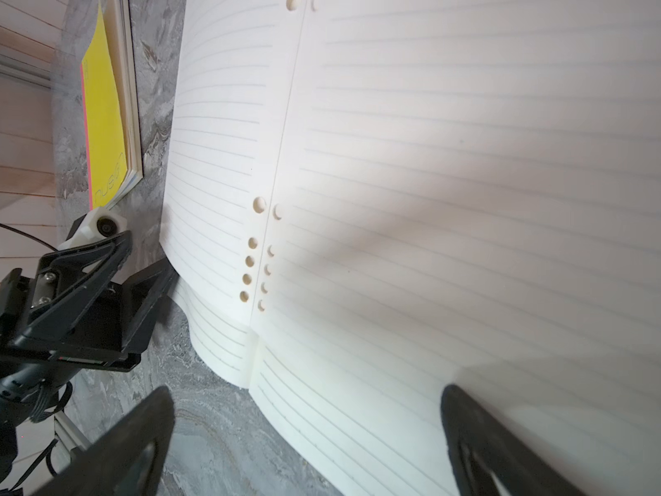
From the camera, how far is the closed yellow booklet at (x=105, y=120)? Depth: 319 mm.
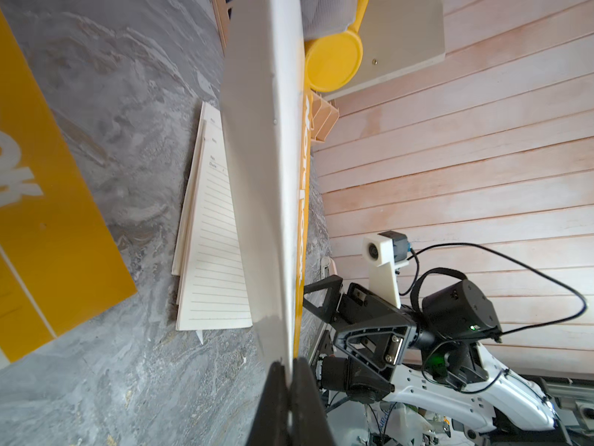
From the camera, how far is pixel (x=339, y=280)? Depth: 361 mm.
